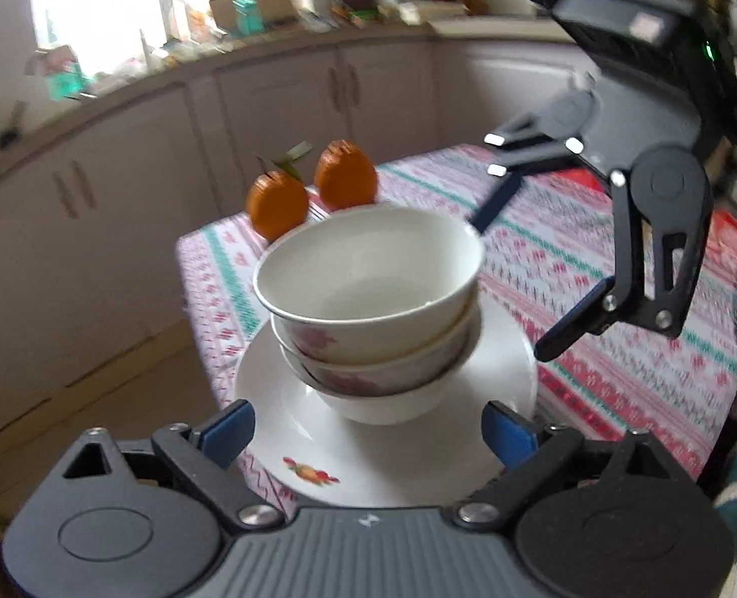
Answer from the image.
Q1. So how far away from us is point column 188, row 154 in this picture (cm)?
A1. 88.6

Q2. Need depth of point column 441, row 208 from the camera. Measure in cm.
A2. 47.5

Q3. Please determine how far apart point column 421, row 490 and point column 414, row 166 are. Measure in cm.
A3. 55.5

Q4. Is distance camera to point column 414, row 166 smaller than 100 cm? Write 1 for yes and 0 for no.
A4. 1

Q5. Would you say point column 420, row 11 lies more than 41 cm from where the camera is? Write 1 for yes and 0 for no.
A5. 1

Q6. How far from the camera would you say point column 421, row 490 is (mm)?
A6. 175

